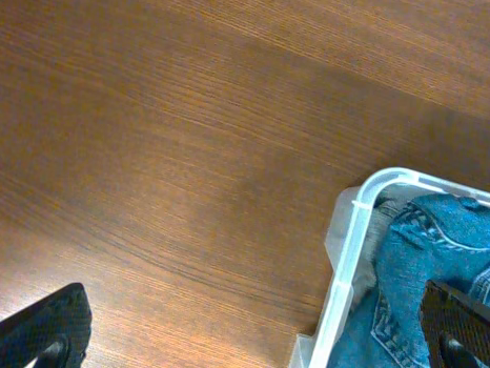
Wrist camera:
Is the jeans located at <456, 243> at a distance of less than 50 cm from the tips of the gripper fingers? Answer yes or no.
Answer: yes
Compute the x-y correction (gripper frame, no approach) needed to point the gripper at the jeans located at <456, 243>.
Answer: right 14.0 cm; down 7.2 cm
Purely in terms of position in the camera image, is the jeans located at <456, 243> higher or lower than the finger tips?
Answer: higher
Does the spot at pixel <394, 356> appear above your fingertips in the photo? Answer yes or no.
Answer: no
